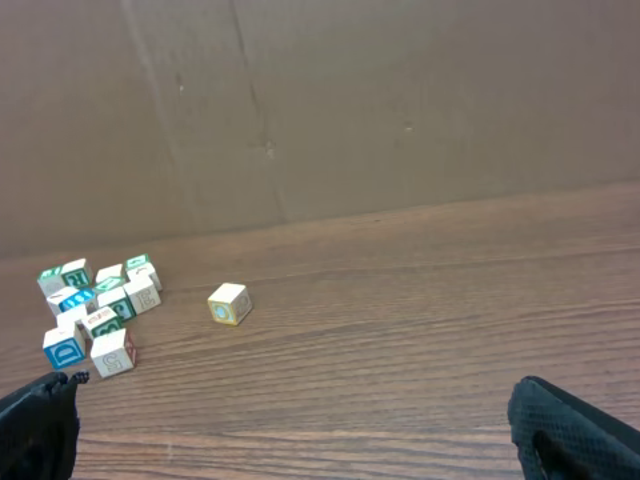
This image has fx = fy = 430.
The pale wooden cube located at x=230, y=302 — how wide is it in reality? Give it in millimeters. Tell me briefly. Answer: Close to 44 mm.
So how far away from us is the pale wooden cube located at x=230, y=302 in this picture? Give it in millimeters. Tell me briefly. Answer: 432 mm, roughly.
